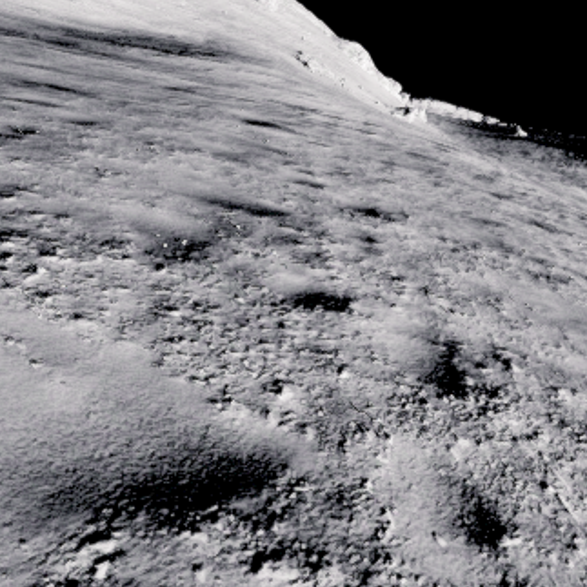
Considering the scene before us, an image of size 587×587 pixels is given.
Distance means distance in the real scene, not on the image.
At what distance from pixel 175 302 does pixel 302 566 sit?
185 cm

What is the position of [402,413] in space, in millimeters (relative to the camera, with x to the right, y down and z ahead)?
(600, 648, 3574)

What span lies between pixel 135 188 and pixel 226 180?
1.65m

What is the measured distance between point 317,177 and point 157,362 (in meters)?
6.50

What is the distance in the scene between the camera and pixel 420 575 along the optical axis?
8.29 ft

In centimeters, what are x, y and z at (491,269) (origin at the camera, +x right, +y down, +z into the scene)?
(237, -35, 744)

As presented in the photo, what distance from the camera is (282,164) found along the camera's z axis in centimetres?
910

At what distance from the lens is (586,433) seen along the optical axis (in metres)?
4.26

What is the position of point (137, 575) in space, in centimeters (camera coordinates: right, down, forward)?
(-52, 89, 201)

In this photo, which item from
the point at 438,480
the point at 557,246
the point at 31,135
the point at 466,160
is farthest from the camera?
the point at 466,160

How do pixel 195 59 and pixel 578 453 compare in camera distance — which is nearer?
pixel 578 453

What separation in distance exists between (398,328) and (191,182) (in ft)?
9.66

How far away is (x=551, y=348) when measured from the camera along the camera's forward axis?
559cm

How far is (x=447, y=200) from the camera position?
11.2m

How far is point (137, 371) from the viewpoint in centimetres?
294

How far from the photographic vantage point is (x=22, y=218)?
4015 millimetres

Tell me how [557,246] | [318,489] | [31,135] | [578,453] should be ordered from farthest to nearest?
[557,246], [31,135], [578,453], [318,489]

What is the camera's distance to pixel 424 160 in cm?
1556

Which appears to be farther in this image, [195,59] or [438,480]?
[195,59]

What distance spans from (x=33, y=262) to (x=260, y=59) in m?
41.9

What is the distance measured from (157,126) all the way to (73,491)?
24.6 feet

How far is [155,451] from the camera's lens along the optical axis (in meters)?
2.51

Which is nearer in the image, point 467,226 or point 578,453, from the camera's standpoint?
point 578,453
